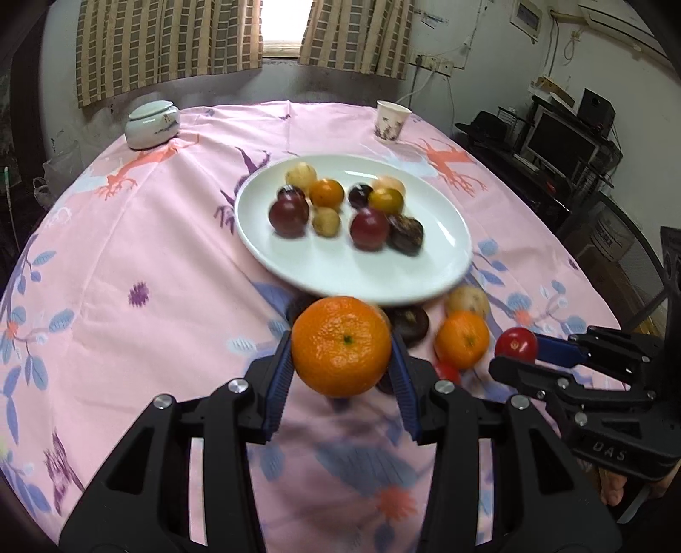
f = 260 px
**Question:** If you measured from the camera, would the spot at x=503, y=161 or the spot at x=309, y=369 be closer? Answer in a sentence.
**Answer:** Out of the spot at x=503, y=161 and the spot at x=309, y=369, closest to the camera is the spot at x=309, y=369.

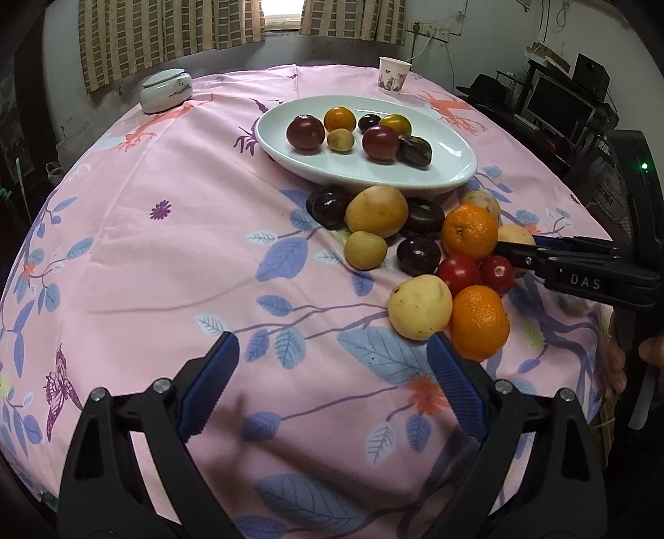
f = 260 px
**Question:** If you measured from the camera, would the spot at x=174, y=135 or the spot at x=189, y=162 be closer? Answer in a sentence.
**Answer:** Out of the spot at x=174, y=135 and the spot at x=189, y=162, closest to the camera is the spot at x=189, y=162.

